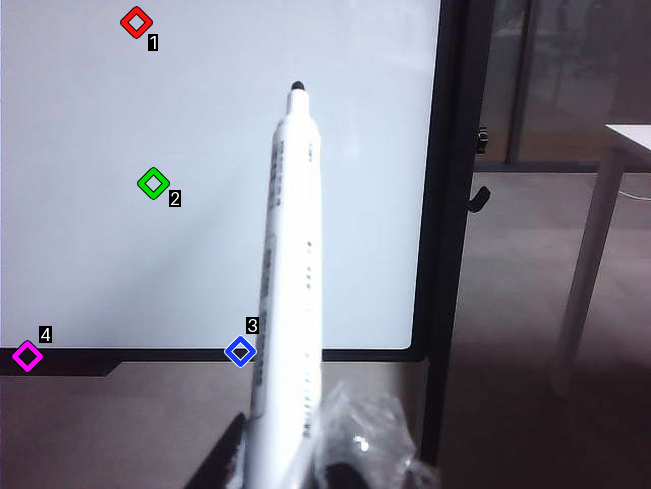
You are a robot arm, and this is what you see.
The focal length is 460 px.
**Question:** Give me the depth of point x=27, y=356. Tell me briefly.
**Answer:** The picture puts point x=27, y=356 at a depth of 49.3 cm.

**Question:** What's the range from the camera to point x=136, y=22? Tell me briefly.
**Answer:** The scene depth at point x=136, y=22 is 35.7 cm.

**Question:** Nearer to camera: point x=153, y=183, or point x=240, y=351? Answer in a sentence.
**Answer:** When point x=153, y=183 and point x=240, y=351 are compared by distance to the camera, the closer is point x=153, y=183.

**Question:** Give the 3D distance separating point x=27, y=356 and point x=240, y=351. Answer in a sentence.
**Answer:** A straight line from point x=27, y=356 to point x=240, y=351 would be 22.5 cm long.

